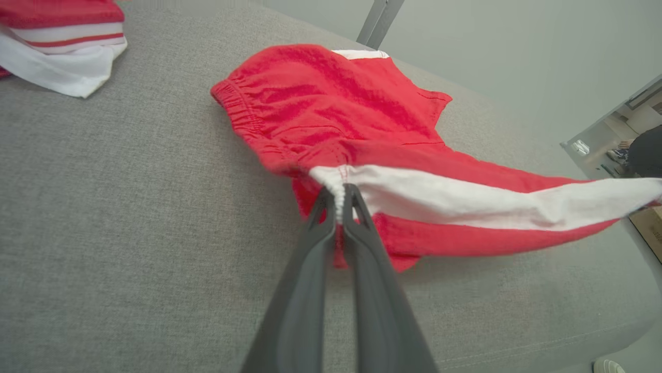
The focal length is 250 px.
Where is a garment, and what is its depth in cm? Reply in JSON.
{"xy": [334, 118], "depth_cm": 23.1}
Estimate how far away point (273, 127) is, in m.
0.19
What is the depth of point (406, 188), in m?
0.13
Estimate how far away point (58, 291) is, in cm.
12.6
